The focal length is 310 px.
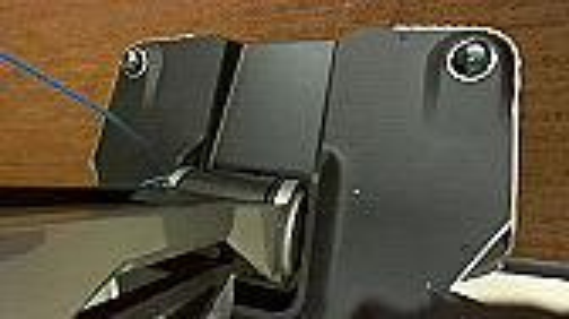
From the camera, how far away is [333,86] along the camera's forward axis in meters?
0.441

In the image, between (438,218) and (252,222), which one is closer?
(252,222)

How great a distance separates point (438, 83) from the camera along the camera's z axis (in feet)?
1.326

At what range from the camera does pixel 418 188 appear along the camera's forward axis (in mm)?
385

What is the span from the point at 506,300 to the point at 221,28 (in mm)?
787

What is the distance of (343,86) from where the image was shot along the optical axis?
43.7cm

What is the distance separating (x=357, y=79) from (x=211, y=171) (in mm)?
238

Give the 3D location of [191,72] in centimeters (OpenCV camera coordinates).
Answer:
(-15.8, -14.8, 52.4)

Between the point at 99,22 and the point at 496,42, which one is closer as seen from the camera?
the point at 496,42

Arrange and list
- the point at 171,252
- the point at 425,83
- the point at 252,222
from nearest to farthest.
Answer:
the point at 171,252
the point at 252,222
the point at 425,83

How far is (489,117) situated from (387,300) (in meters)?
0.258

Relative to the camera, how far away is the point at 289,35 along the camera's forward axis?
2.111 ft

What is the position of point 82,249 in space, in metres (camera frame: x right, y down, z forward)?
(-0.099, 0.045, 0.151)

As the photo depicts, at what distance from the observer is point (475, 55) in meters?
0.384

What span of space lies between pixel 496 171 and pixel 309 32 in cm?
43.1

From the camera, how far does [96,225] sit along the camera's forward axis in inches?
6.15

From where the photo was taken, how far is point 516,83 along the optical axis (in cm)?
37.6

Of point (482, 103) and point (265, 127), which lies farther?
point (265, 127)

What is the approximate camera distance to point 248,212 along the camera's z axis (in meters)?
0.281

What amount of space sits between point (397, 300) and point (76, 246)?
0.347 m

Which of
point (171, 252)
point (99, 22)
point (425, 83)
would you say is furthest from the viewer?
point (99, 22)

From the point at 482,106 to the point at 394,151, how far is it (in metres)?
0.119

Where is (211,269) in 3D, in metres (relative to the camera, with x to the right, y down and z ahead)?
(-0.066, 0.100, 0.278)
